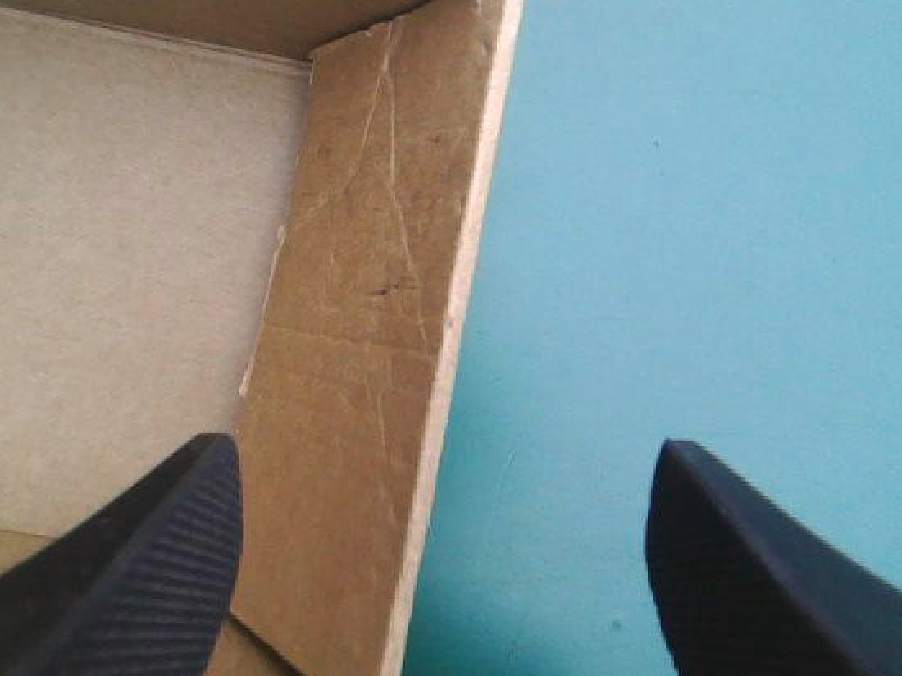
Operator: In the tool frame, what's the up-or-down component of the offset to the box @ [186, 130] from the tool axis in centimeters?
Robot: Approximately 2.2cm up.
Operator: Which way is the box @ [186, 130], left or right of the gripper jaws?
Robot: From what I can see, left.
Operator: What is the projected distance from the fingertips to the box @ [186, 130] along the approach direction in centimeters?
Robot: About 18.1cm, forward only.
